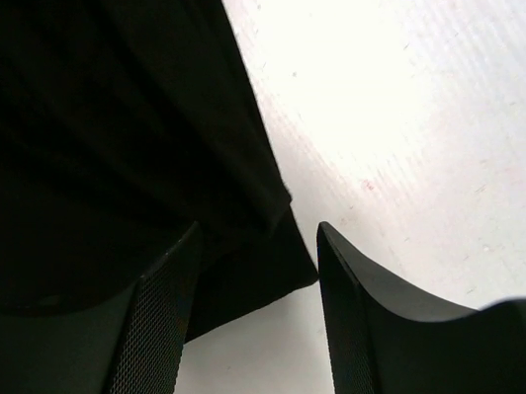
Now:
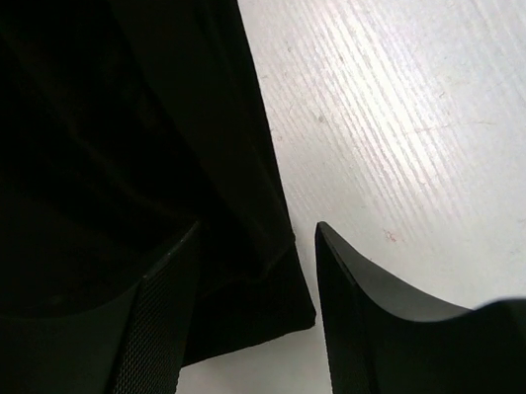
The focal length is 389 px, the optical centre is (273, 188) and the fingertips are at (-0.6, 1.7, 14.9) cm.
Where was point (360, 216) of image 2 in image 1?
[340, 167]
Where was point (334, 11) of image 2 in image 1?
out of view
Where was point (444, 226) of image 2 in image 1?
[415, 171]
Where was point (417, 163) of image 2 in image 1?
[388, 113]
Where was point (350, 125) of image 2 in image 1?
[324, 80]
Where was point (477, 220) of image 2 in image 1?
[444, 164]
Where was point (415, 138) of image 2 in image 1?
[385, 90]
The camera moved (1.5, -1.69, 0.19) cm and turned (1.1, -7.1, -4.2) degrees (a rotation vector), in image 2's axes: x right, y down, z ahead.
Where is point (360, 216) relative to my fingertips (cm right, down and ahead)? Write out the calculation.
Same point in image 1: (340, 167)
Lens distortion: small
Corrected for the turn = (340, 167) rotated by (-1.1, 7.1, 4.2) degrees = (392, 181)
Shift in y = 181 - 216 = -35 px
Pixels from centre = 181 - 188 = -7 px
Depth = (focal length * move down - pixels from centre * move ahead) / shift = (389 * (-1.69) - (-7) * 0.19) / (-35) = (-657.41 - (-1.33)) / (-35) = -656.08 / (-35) = 18.7 cm
Right of the camera = (x - centre x) * depth / focal length = (360 - 273) * 18.7 / 389 = 4.2 cm
Down from the camera = (y - centre y) * depth / focal length = (216 - 188) * 18.7 / 389 = 1.3 cm
Offset = (right, down, depth) - fingertips = (4.2, 1.3, 18.7) - (-0.6, 1.7, 14.9) = (4.8, -0.4, 3.8) cm
Would the fingertips close on that exact spot? no
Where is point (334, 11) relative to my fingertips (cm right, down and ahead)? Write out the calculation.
Same point in image 1: out of view, so can't triangulate
Depth ≈ 18.3 cm
Right of the camera = (x - centre x) * depth / focal length = (334 - 273) * 18.3 / 389 = 2.9 cm
Down from the camera = (y - centre y) * depth / focal length = (11 - 188) * 18.3 / 389 = -8.3 cm
Offset = (right, down, depth) - fingertips = (2.9, -8.3, 18.3) - (-0.6, 1.7, 14.9) = (3.5, -10.0, 3.4) cm
Would the fingertips close on that exact spot? no
